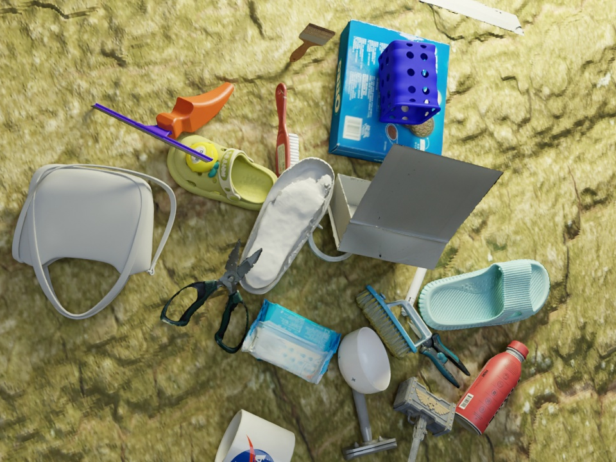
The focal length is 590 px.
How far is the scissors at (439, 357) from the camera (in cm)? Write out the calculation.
Opposite edges: (417, 346), (460, 388)
True size across the line of sight ≈ 10.4 cm
Apparent size = √((460 − 417)² + (388 − 346)²) = 60 px
Distance from the camera = focal length × true size / apparent size = 590 × 10.4 / 60 = 102.3 cm
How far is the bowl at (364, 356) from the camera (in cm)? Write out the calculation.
Opposite edges: (364, 326), (363, 394)
True size across the line of sight ≈ 11.0 cm
Apparent size = √((364 − 363)² + (394 − 326)²) = 68 px
Distance from the camera = focal length × true size / apparent size = 590 × 11.0 / 68 = 95.4 cm
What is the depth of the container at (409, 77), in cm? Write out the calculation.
Opposite edges: (409, 41), (409, 125)
True size across the line of sight ≈ 14.1 cm
Apparent size = 125 − 41 = 84 px
Distance from the camera = focal length × true size / apparent size = 590 × 14.1 / 84 = 99.0 cm
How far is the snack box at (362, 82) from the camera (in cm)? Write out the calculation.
Opposite edges: (379, 26), (379, 162)
True size across the line of sight ≈ 24.4 cm
Apparent size = 162 − 26 = 136 px
Distance from the camera = focal length × true size / apparent size = 590 × 24.4 / 136 = 105.9 cm
